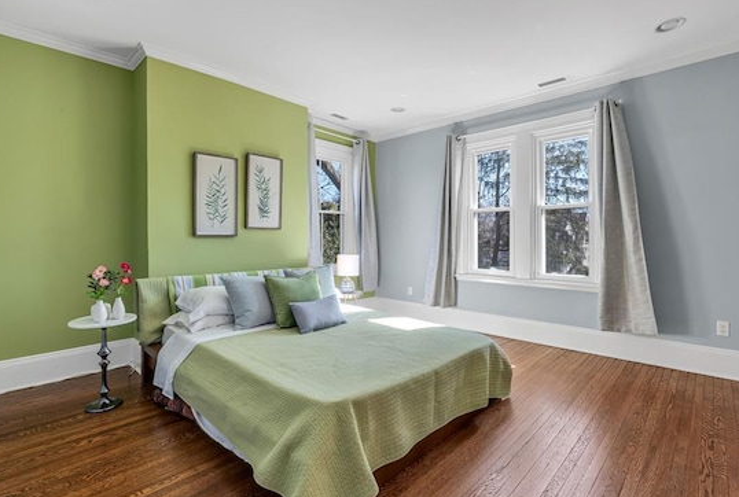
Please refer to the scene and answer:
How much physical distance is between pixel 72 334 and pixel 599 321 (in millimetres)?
4822

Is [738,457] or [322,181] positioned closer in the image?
[738,457]

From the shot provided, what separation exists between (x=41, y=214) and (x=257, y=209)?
1697 mm

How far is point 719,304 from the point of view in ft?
10.2

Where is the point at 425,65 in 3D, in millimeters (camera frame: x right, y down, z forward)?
(513, -1667, 3423)

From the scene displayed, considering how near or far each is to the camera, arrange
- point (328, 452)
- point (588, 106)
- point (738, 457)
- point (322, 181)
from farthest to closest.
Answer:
point (322, 181) → point (588, 106) → point (738, 457) → point (328, 452)

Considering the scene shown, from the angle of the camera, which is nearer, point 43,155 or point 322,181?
point 43,155

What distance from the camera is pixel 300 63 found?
3433 millimetres

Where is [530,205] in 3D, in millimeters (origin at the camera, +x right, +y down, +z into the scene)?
(1849, -490, 4208)

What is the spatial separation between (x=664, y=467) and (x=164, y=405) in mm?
3110

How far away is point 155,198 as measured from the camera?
3.25m

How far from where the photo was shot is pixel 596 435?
2.20m

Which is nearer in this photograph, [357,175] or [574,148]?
[574,148]

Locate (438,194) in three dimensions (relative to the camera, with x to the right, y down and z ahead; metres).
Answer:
(0.95, -0.73, 5.04)

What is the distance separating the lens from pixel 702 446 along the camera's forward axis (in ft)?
6.72

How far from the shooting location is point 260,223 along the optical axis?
392 cm

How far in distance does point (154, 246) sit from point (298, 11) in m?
2.20

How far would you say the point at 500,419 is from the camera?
96.2 inches

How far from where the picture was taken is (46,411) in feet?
8.45

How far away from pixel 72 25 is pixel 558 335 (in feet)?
16.9

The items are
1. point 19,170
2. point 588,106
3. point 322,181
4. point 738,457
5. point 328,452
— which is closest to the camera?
point 328,452

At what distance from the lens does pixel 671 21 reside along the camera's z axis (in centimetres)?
272

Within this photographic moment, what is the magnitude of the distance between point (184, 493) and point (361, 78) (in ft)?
11.6
